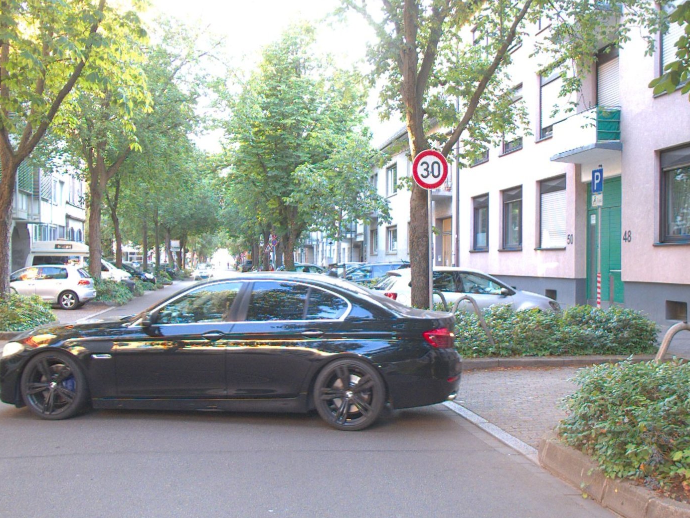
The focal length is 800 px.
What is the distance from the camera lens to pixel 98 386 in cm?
782

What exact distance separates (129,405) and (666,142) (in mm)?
13028

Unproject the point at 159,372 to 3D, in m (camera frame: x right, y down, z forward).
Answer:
(-1.81, 1.05, 7.82)

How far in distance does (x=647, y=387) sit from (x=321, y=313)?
4405 millimetres

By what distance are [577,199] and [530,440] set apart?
49.4 feet

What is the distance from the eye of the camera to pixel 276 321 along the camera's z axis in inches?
306

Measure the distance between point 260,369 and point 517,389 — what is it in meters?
3.91

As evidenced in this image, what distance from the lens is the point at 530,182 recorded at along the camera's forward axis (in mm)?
24347

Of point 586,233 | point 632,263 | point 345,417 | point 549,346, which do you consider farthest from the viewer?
point 586,233

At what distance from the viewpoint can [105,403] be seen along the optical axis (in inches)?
309

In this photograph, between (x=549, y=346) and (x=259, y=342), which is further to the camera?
(x=549, y=346)

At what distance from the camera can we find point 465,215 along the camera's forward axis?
102ft

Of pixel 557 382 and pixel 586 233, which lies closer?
pixel 557 382

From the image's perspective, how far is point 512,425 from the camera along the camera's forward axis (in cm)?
792

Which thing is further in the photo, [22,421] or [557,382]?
[557,382]

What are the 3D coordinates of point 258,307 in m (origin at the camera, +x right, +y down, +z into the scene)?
(-0.87, 0.46, 8.01)

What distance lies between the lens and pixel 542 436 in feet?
24.1

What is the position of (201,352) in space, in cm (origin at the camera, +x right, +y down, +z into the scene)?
(-138, 86, 772)

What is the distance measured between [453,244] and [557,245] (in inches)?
376

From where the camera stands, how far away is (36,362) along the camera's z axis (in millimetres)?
7982

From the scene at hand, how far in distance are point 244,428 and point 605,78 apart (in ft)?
54.3

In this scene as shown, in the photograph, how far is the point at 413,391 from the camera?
770 cm

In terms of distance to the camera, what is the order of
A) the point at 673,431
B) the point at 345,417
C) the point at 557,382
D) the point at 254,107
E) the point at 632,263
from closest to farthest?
1. the point at 673,431
2. the point at 345,417
3. the point at 557,382
4. the point at 632,263
5. the point at 254,107
